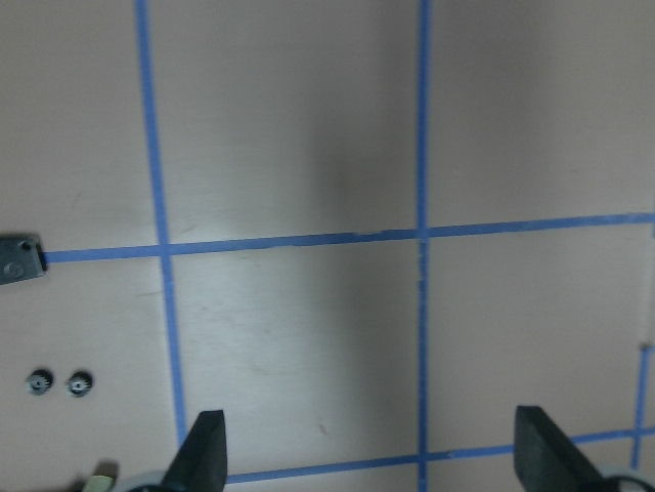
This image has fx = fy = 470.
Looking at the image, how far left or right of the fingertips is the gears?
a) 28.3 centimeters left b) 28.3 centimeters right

a)

